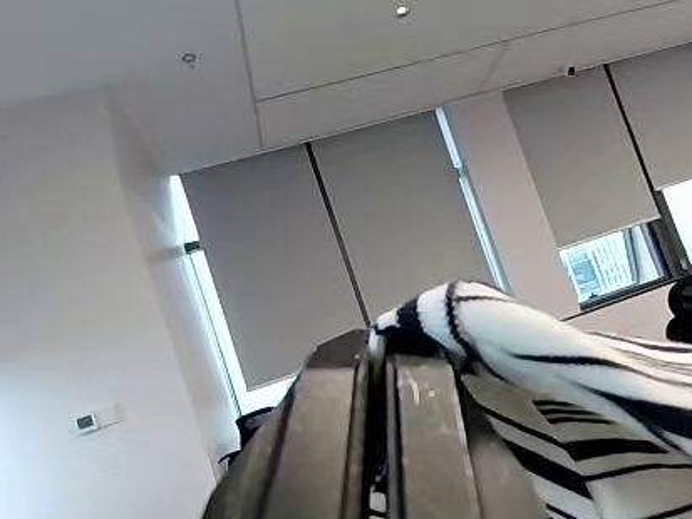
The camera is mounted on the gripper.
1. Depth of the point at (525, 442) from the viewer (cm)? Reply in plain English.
Close to 10.2 cm.
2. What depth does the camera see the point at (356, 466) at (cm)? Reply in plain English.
6.0 cm from the camera.
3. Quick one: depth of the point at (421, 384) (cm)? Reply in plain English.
I'd estimate 7.2 cm.
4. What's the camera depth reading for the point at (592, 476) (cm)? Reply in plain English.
About 9.7 cm from the camera.
